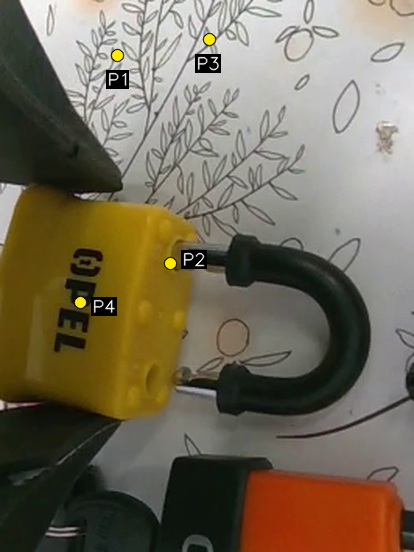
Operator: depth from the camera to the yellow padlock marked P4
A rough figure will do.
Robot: 12 cm
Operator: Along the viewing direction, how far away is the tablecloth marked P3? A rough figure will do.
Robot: 15 cm
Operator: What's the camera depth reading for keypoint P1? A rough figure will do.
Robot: 16 cm
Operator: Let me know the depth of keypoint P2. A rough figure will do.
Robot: 13 cm
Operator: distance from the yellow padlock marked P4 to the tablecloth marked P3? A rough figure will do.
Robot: 7 cm
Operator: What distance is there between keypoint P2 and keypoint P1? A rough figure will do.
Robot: 6 cm
